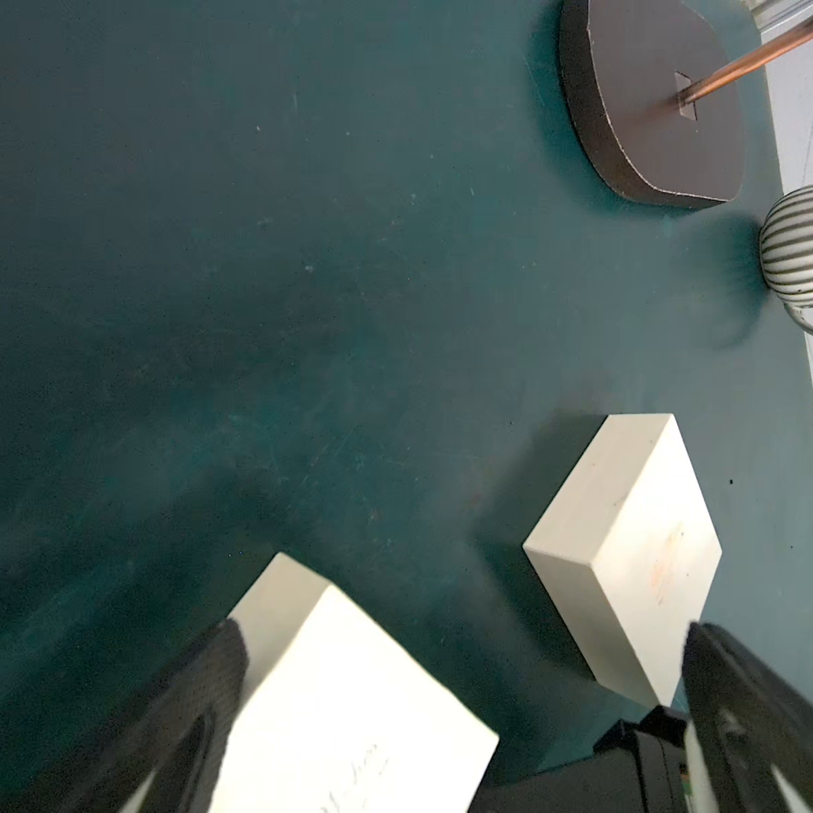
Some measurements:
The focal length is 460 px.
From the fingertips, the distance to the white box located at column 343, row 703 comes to 3.5 cm.
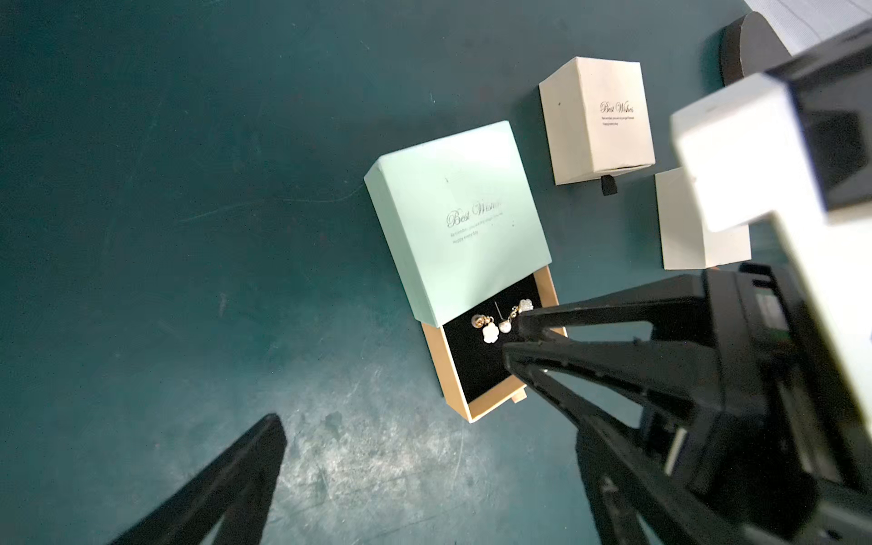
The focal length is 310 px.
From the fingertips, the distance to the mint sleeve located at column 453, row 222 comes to 10.3 cm.
